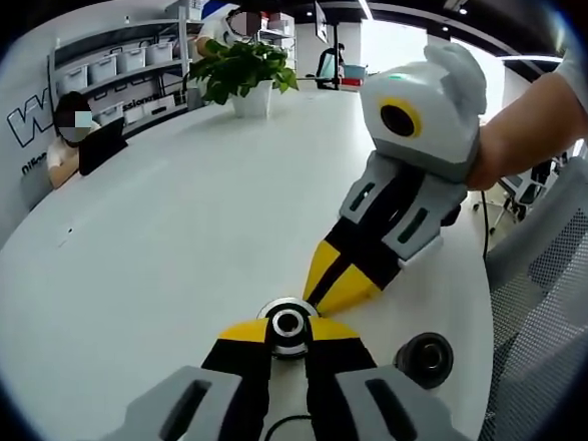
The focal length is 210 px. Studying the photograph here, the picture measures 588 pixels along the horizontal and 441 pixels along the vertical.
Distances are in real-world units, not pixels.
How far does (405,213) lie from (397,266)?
0.111ft

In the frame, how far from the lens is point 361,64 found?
388.1 cm

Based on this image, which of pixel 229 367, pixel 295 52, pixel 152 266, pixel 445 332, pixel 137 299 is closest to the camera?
pixel 229 367

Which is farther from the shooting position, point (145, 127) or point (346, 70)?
point (346, 70)

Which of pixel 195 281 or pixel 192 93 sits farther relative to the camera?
pixel 192 93

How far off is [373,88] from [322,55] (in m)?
1.96

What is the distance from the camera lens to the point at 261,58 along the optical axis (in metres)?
0.50

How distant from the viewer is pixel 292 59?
3.54 metres

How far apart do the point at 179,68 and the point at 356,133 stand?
2799 millimetres

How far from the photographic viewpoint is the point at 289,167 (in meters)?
0.33

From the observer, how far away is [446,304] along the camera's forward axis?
14.0cm

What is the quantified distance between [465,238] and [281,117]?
23.81 inches

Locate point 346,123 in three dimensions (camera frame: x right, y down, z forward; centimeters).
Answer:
(15.1, -28.3, 56.1)

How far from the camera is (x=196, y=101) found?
1189 millimetres

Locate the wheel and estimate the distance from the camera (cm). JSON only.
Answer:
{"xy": [286, 325], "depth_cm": 12.3}

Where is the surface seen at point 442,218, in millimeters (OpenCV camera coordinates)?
(89, -1, 105)

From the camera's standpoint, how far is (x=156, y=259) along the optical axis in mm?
187

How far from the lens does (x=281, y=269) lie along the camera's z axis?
0.18 meters
